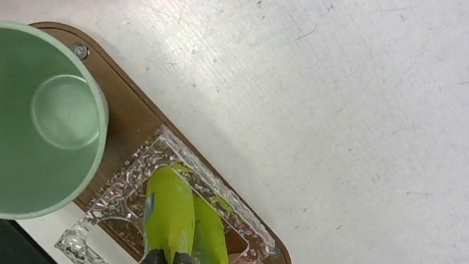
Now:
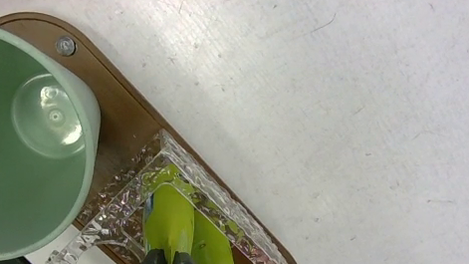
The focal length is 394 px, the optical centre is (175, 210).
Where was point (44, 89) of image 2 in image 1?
[61, 87]
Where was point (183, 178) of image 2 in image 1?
[179, 161]
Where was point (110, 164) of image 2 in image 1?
[116, 156]
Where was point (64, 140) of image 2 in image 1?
[76, 134]
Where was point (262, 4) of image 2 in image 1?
[251, 15]
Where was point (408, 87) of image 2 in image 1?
[384, 88]
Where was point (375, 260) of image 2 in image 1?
[360, 248]
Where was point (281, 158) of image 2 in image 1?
[271, 153]
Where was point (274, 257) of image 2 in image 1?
[260, 232]
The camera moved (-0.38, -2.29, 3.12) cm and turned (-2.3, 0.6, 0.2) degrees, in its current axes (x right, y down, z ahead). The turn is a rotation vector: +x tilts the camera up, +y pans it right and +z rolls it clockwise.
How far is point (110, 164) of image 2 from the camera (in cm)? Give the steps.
Match in image 1: (116, 156)
Lens distortion: small
With the camera's turn undone = (116, 156) rotated by (2.3, -0.6, -0.2) degrees = (111, 140)
Shift in y = 140 - 164 = -24 px
Pixels from centre = 140 - 210 = -70 px
Depth = (focal length * move down - pixels from centre * move ahead) / shift = (394 * (-2.29) - (-70) * 3.12) / (-24) = (-902.26 - (-218.4)) / (-24) = -683.86 / (-24) = 28.5 cm
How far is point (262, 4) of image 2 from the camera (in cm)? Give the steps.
Match in image 1: (251, 15)
Lens distortion: small
With the camera's turn undone = (251, 15) rotated by (2.3, -0.6, -0.2) degrees = (248, -5)
Shift in x = 248 - 262 = -14 px
Pixels from centre = 248 - 175 = 73 px
Depth = (focal length * move right - pixels from centre * move ahead) / shift = (394 * (-0.38) - 73 * 3.12) / (-14) = (-149.72 - 227.76) / (-14) = -377.48 / (-14) = 27.0 cm
